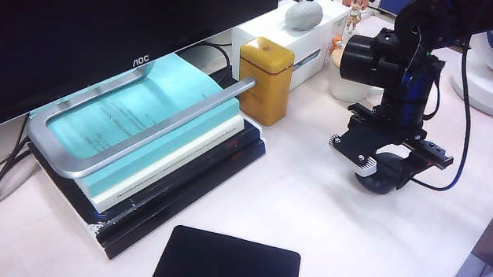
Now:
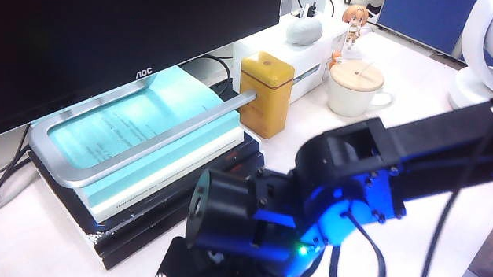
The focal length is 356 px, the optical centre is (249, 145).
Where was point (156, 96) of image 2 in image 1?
[155, 85]
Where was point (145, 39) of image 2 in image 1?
[141, 26]
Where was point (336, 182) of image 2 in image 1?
moved
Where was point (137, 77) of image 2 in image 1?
[134, 65]
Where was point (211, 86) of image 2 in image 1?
[210, 74]
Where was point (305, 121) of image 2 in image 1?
[306, 108]
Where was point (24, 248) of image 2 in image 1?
[27, 239]
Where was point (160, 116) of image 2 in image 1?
[159, 105]
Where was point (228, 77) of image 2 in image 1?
[227, 65]
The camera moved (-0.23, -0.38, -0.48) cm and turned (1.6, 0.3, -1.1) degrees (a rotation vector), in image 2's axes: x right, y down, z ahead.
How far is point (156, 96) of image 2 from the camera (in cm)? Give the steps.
In image 1: (155, 85)
Lens distortion: small
Corrected for the turn = (155, 85) rotated by (-1.6, -0.3, 1.1) degrees = (154, 93)
Disparity in y = 93 - 96 = -3 px, too small to triangulate
Depth: about 57.2 cm
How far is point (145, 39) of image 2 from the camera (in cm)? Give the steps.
In image 1: (141, 26)
Lens distortion: small
Corrected for the turn = (141, 26) rotated by (-1.6, -0.3, 1.1) degrees = (142, 35)
Disparity in y = 35 - 39 = -4 px, too small to triangulate
Depth: about 43.7 cm
